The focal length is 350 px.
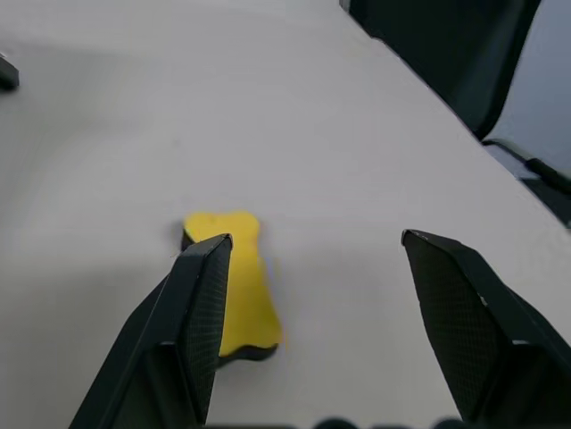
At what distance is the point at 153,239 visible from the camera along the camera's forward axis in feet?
0.561

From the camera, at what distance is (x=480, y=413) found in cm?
6.8

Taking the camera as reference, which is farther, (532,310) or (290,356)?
(290,356)

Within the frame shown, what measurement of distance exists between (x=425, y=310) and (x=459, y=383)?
2.1 centimetres

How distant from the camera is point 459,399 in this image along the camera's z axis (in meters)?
0.074

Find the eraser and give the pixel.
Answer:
(234, 284)

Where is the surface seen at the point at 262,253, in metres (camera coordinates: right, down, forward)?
(-0.009, 0.019, 0.174)

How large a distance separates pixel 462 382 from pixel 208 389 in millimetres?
54

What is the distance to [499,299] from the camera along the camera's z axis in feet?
0.218

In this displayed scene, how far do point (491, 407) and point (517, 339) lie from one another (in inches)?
0.65

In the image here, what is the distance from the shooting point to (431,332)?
0.288ft

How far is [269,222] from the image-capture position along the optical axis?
190 mm

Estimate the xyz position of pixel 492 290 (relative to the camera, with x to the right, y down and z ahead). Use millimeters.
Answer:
(41, 15, 68)

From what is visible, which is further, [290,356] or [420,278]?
[290,356]

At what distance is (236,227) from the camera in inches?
6.63

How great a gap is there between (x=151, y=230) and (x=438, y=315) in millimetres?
138

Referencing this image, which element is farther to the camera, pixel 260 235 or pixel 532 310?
pixel 260 235

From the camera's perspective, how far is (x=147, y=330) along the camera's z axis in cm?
6.3
